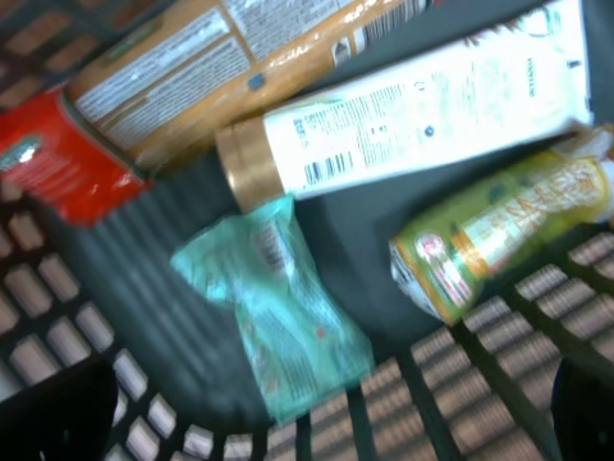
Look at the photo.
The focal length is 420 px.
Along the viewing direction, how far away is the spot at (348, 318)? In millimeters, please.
248
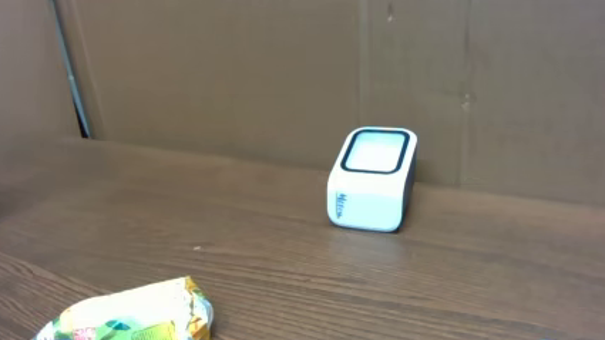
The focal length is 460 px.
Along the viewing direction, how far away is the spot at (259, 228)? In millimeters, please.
565
